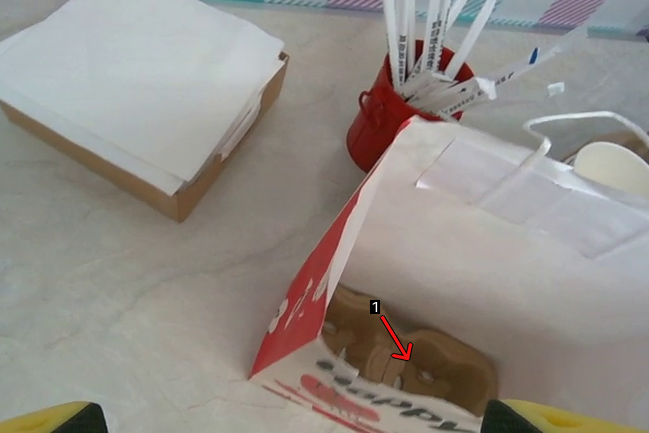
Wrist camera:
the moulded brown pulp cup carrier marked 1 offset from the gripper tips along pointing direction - 26 cm
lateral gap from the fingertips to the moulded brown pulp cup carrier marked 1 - right: 11 cm
